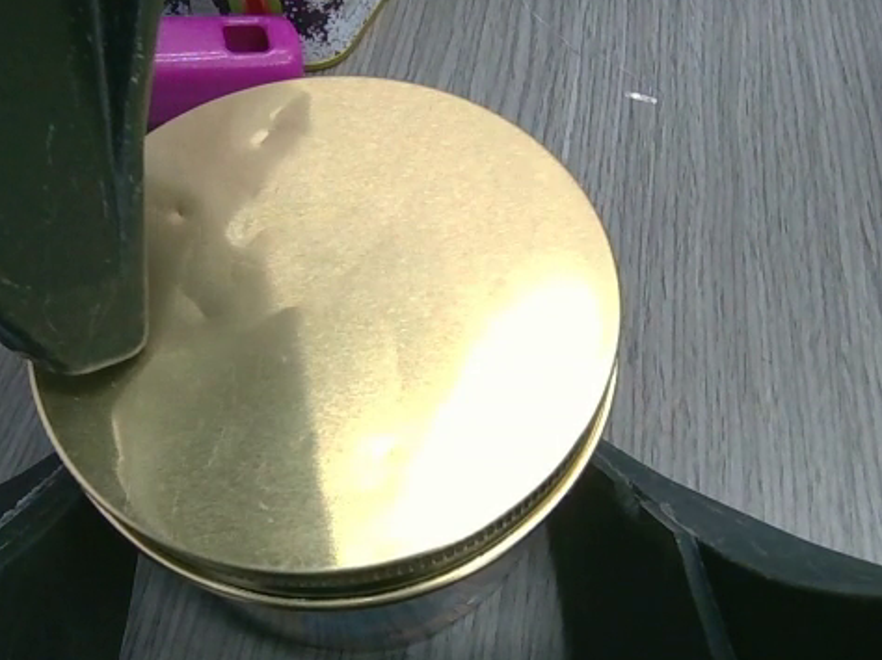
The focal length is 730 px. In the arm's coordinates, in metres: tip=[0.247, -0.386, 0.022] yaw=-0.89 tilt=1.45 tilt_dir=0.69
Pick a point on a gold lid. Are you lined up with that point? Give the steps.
Gold lid: pixel (371, 372)
Spot straight below the gripper: (350, 437)
Error right in the image ~ 0.010 m
Error up in the image ~ -0.020 m, ignoring height (the point only appears above the landing spot because of the viewpoint)
Image right, in the arm's axes = (cos(yaw), sin(yaw)) = (cos(-0.89), sin(-0.89)) = (0.629, -0.777)
Image up, in the arm's axes = (-sin(yaw), cos(yaw)) = (0.777, 0.629)
Move = error right * image right + error up * image up = 0.010 * (0.629, -0.777) + (-0.020) * (0.777, 0.629) = (-0.009, -0.020) m
New position = tip + move = (0.247, -0.386) + (-0.009, -0.020) = (0.238, -0.406) m
Distance to move = sqrt((-0.009)**2 + (-0.020)**2) = 0.022 m
Lined up (within 0.02 m)? 0.022 >= 0.02, so no
